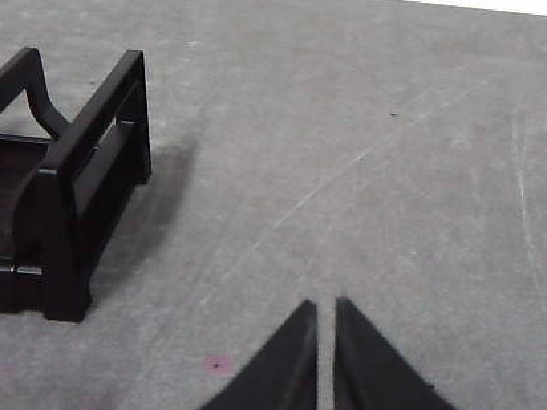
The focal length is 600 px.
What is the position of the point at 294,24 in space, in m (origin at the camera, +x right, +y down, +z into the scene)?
(0.020, -0.180, 0.588)

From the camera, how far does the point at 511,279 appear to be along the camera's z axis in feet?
1.010

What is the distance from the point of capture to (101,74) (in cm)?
46.6

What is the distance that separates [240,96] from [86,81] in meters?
0.113

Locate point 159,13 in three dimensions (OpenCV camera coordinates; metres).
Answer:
(-0.108, -0.184, 0.578)

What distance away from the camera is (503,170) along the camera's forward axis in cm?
39.4

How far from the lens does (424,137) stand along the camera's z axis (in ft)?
1.389

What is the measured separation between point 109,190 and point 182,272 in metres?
0.055

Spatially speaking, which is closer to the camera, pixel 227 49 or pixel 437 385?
pixel 437 385

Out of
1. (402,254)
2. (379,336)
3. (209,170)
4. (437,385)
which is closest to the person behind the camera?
(379,336)

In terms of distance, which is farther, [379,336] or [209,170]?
[209,170]

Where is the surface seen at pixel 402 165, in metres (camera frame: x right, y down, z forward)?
(0.086, -0.026, 0.392)

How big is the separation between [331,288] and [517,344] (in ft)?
0.296

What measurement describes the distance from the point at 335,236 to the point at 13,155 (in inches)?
7.37

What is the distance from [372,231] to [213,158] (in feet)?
0.376

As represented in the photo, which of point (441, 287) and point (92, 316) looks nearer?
point (92, 316)

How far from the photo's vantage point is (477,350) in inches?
10.58

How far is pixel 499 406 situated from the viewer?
0.246 meters

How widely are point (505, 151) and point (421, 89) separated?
0.104m

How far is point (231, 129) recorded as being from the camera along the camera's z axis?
16.28 inches

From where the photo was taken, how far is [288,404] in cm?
8.6

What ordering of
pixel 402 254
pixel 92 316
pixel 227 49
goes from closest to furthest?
pixel 92 316 → pixel 402 254 → pixel 227 49

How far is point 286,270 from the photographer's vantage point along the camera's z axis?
1.000ft
